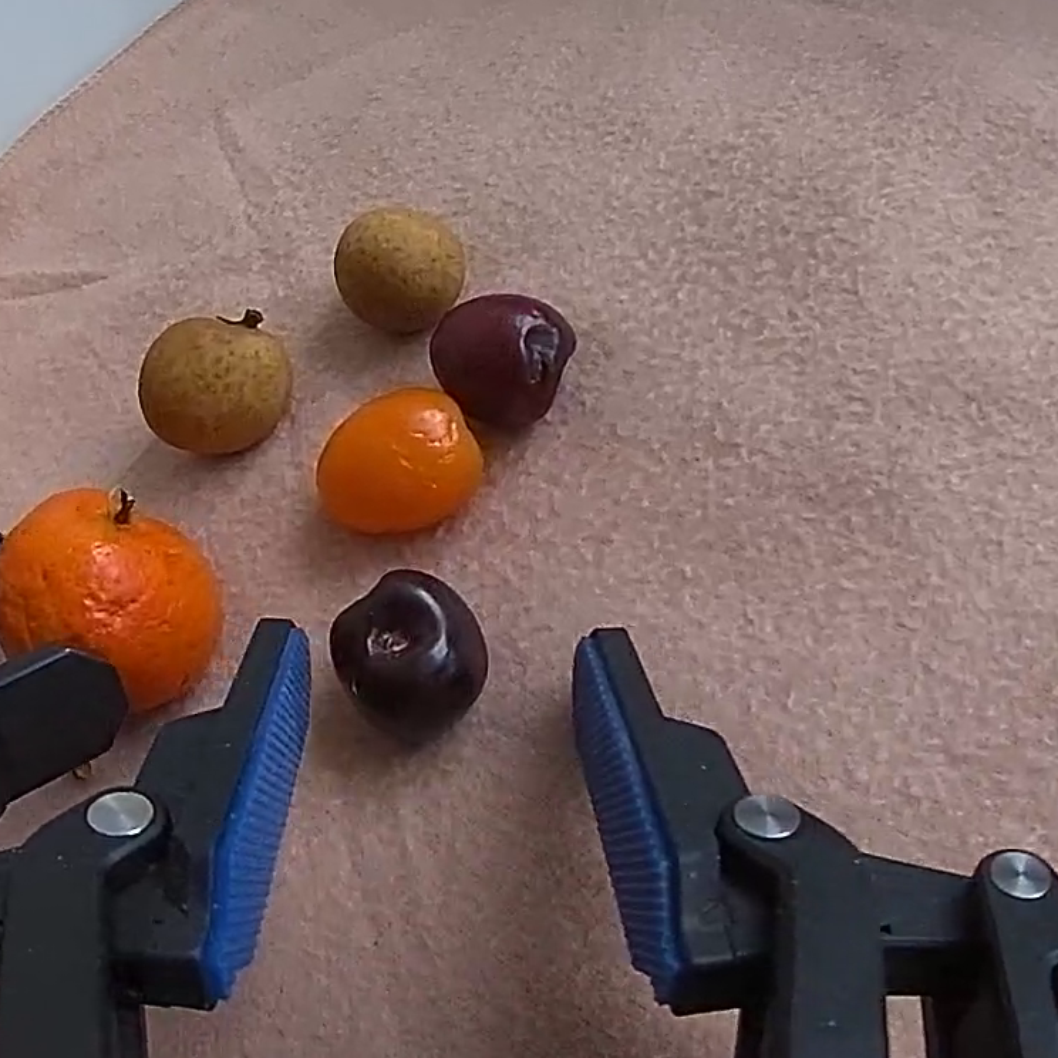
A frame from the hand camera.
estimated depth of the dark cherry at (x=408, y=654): 5 in
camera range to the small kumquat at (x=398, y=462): 6 in
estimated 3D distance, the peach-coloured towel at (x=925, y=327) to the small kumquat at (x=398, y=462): 4 in
